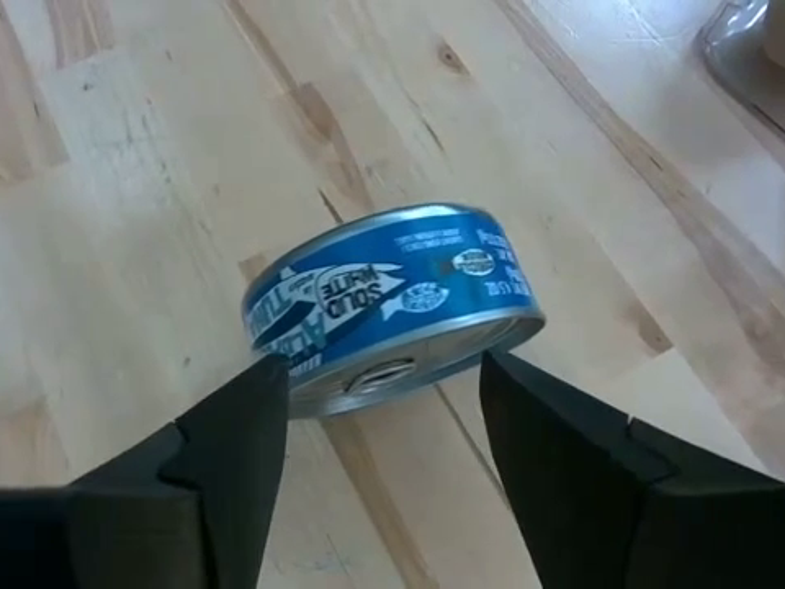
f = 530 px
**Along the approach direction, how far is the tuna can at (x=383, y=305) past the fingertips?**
16 millimeters

